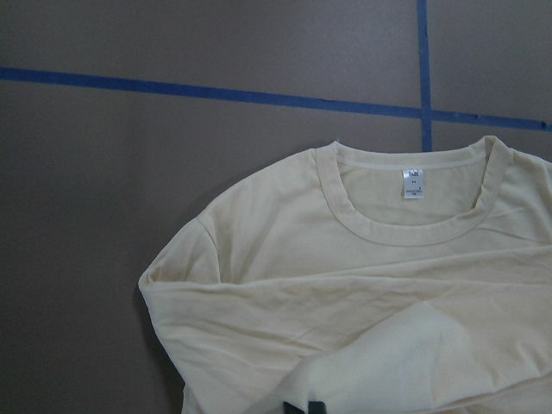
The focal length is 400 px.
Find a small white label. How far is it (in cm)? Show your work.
Pixel: (412, 177)
Endpoints: (413, 169), (413, 197)
Apparent size = 197 − 169 = 28 px
Actual size ≈ 2.6 cm
Depth = focal length × actual size / apparent size = 400 × 2.6 / 28 = 37.1 cm
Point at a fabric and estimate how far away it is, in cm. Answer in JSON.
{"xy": [316, 285], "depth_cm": 33.1}
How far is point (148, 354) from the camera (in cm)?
31.0
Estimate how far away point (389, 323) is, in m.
0.31
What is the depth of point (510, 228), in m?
0.37
